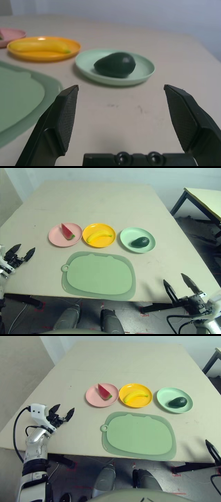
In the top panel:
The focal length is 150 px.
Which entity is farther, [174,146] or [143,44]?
[143,44]

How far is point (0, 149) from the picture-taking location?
0.151 meters

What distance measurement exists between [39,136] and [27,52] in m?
0.375

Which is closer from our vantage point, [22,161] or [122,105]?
[22,161]

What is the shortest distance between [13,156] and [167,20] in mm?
998

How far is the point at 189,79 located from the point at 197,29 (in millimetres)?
727

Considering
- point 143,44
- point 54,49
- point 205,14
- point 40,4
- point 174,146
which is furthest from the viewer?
point 40,4

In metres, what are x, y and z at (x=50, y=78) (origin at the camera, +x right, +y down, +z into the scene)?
(-0.116, -0.009, 0.283)

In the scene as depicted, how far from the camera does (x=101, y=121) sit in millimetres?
199

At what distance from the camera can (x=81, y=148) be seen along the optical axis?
0.161 meters

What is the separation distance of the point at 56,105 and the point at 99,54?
307 mm

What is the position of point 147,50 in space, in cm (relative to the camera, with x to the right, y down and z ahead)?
(12.9, -11.0, 50.1)

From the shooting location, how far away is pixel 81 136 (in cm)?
17.5

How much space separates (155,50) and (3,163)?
493mm

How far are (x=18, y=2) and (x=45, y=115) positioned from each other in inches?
45.11

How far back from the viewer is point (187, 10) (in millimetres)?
865

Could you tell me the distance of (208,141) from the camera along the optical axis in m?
0.076

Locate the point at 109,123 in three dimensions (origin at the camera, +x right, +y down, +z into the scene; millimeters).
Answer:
(-2, 54, 197)

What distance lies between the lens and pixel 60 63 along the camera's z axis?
1.142 ft

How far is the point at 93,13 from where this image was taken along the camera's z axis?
0.985 meters

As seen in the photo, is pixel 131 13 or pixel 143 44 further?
pixel 131 13

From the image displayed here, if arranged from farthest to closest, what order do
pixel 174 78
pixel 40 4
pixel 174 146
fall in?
pixel 40 4
pixel 174 78
pixel 174 146

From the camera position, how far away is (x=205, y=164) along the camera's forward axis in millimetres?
77
